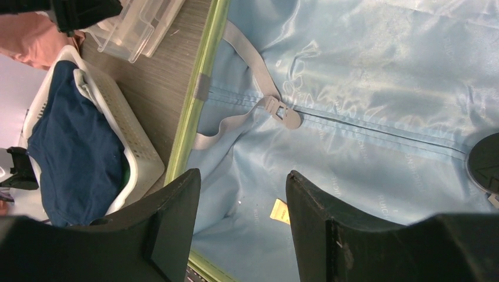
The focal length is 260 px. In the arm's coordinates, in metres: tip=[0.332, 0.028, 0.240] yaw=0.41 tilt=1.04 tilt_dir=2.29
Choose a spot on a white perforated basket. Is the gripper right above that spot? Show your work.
White perforated basket: pixel (140, 144)
Where the gripper would land: (316, 169)
Error right in the picture: about -0.309 m
Error up in the picture: about 0.045 m
Picture right, in the arm's axes = (cos(yaw), sin(yaw)) = (cos(0.41), sin(0.41)) = (0.917, 0.399)
Picture up, in the arm's axes = (-sin(yaw), cos(yaw)) = (-0.399, 0.917)
Move = error right * picture right + error up * picture up = -0.309 * (0.917, 0.399) + 0.045 * (-0.399, 0.917) = (-0.301, -0.082) m
New position = tip + move = (0.332, 0.028) + (-0.301, -0.082) = (0.031, -0.054) m
Distance to move = sqrt((-0.301)^2 + (-0.082)^2) = 0.312 m
Lined up (within 0.02 m)? 0.312 >= 0.02, so no
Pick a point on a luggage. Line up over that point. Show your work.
Luggage: pixel (369, 116)
Where the gripper would land: (316, 169)
Error right in the picture: about 0.066 m
Error up in the picture: about 0.066 m
Picture right, in the arm's axes = (cos(yaw), sin(yaw)) = (cos(0.41), sin(0.41)) = (0.917, 0.399)
Picture up, in the arm's axes = (-sin(yaw), cos(yaw)) = (-0.399, 0.917)
Move = error right * picture right + error up * picture up = 0.066 * (0.917, 0.399) + 0.066 * (-0.399, 0.917) = (0.034, 0.087) m
New position = tip + move = (0.332, 0.028) + (0.034, 0.087) = (0.366, 0.115) m
Distance to move = sqrt(0.034^2 + 0.087^2) = 0.093 m
Lined up already (within 0.02 m)? 0.093 >= 0.02, so no
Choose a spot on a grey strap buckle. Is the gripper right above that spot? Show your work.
Grey strap buckle: pixel (292, 118)
Where the gripper would land: (316, 169)
Error right in the picture: about -0.034 m
Error up in the picture: about 0.072 m
Picture right, in the arm's axes = (cos(yaw), sin(yaw)) = (cos(0.41), sin(0.41)) = (0.917, 0.399)
Picture up, in the arm's axes = (-sin(yaw), cos(yaw)) = (-0.399, 0.917)
Move = error right * picture right + error up * picture up = -0.034 * (0.917, 0.399) + 0.072 * (-0.399, 0.917) = (-0.060, 0.052) m
New position = tip + move = (0.332, 0.028) + (-0.060, 0.052) = (0.272, 0.080) m
Distance to move = sqrt((-0.060)^2 + 0.052^2) = 0.079 m
Lined up (within 0.02 m)? 0.079 >= 0.02, so no
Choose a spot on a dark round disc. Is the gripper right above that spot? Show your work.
Dark round disc: pixel (483, 155)
Where the gripper would land: (316, 169)
Error right in the picture: about 0.163 m
Error up in the picture: about 0.014 m
Picture right, in the arm's axes = (cos(yaw), sin(yaw)) = (cos(0.41), sin(0.41)) = (0.917, 0.399)
Picture up, in the arm's axes = (-sin(yaw), cos(yaw)) = (-0.399, 0.917)
Move = error right * picture right + error up * picture up = 0.163 * (0.917, 0.399) + 0.014 * (-0.399, 0.917) = (0.144, 0.078) m
New position = tip + move = (0.332, 0.028) + (0.144, 0.078) = (0.476, 0.106) m
Distance to move = sqrt(0.144^2 + 0.078^2) = 0.164 m
Lined up (within 0.02 m)? 0.164 >= 0.02, so no
